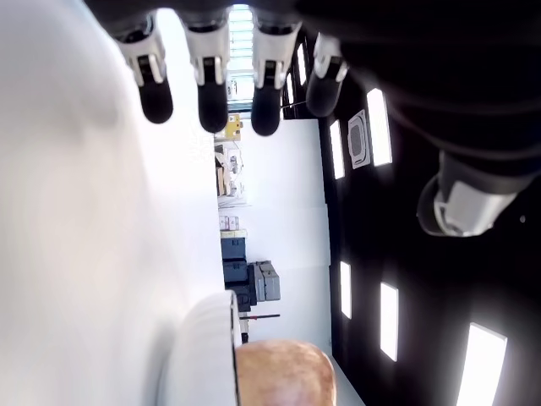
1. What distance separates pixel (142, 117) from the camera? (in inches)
About 6 inches
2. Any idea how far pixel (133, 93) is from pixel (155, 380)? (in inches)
About 5 inches
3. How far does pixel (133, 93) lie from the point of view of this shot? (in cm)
About 14 centimetres
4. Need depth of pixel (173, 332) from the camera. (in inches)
About 8 inches
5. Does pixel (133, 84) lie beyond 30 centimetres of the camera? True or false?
False
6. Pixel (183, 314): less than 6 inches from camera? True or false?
False
